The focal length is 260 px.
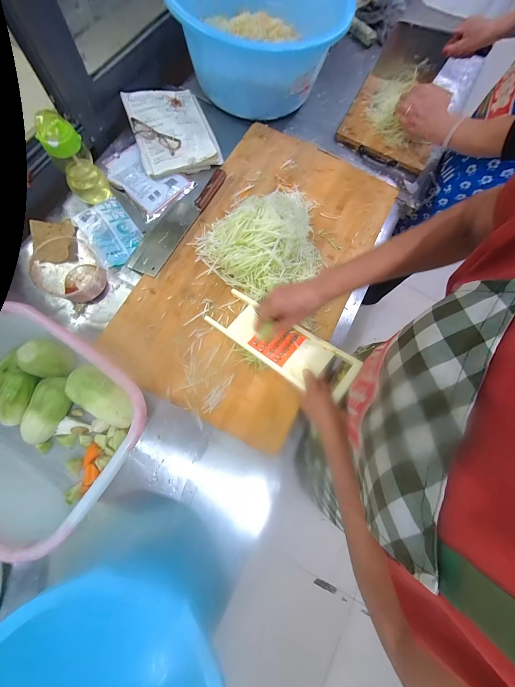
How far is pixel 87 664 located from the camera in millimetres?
563

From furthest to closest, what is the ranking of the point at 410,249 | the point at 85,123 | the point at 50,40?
1. the point at 85,123
2. the point at 50,40
3. the point at 410,249

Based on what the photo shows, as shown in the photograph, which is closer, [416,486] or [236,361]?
[416,486]

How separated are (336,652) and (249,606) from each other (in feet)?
1.87

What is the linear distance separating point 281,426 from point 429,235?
16.17 inches

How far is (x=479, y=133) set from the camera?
0.60 m

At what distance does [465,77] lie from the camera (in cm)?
90.2

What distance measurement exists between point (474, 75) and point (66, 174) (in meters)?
1.34

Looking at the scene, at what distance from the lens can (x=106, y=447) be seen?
20.51 inches

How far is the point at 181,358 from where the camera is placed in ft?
1.83

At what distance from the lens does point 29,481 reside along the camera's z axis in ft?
1.65

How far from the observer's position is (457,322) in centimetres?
20.0

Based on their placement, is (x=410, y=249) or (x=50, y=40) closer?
(x=410, y=249)

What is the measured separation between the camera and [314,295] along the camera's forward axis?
396 millimetres

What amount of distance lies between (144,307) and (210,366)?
0.21m

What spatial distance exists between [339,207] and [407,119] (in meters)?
0.31

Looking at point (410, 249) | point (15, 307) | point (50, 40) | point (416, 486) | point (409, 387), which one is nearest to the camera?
point (416, 486)

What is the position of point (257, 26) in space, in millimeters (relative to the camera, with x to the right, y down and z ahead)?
(-1, -816, 660)

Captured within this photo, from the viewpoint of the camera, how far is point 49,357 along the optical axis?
487 millimetres

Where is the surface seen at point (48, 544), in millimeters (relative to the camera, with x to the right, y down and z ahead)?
(-304, 292, 373)

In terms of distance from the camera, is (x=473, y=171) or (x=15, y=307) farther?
(x=473, y=171)

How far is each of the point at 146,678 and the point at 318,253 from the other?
104.7 centimetres

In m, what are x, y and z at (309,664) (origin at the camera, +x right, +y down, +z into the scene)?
(0.263, 1.633, 1.304)
